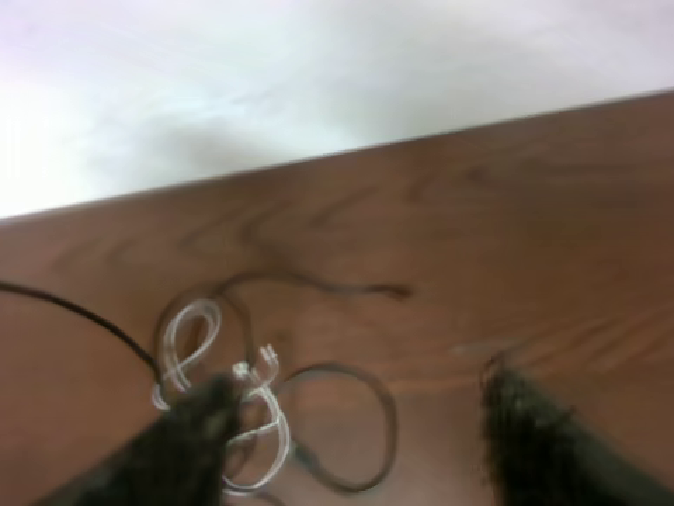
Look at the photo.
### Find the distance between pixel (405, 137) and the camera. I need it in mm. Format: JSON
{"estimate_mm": 657}

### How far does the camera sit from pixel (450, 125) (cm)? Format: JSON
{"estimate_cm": 64.3}

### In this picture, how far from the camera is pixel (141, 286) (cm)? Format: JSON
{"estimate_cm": 65.4}

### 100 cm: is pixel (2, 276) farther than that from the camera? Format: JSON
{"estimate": false}

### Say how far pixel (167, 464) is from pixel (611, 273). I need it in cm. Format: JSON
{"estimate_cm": 58.8}

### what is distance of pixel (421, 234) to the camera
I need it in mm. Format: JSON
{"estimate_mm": 602}

